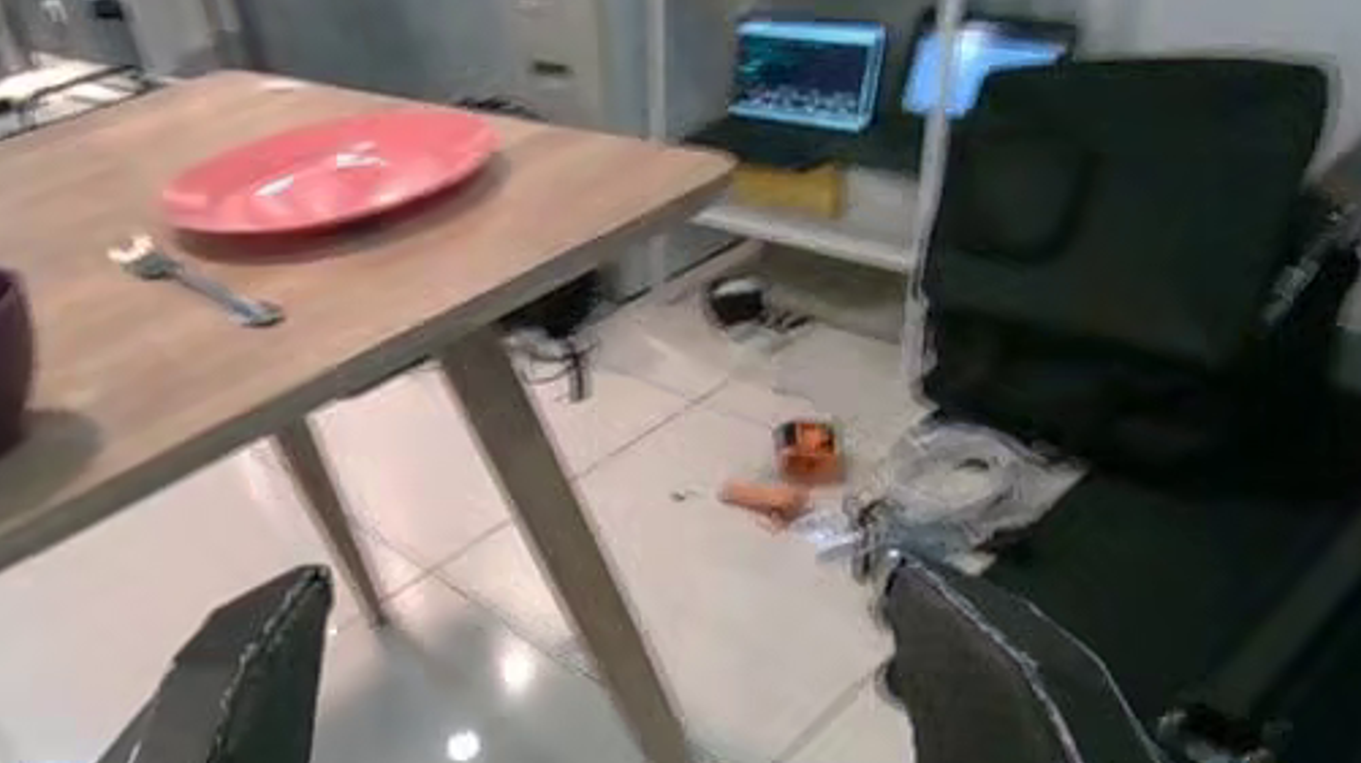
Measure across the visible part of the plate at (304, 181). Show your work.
Real size ≈ 22.1 cm
Edges: (165, 214), (502, 136)
Size in the image = √((502 - 165)² + (214 - 136)²) = 346 px
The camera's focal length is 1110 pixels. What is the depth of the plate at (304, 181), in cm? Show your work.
Distance = focal length × real size / size in the image = 1110 × 22.1 / 346 = 70.9 cm
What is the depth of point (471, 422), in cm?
69.2
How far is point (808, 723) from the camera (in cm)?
111.7
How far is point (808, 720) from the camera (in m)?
1.12
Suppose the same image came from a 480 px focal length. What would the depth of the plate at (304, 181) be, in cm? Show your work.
Distance = focal length × real size / size in the image = 480 × 22.1 / 346 = 30.7 cm
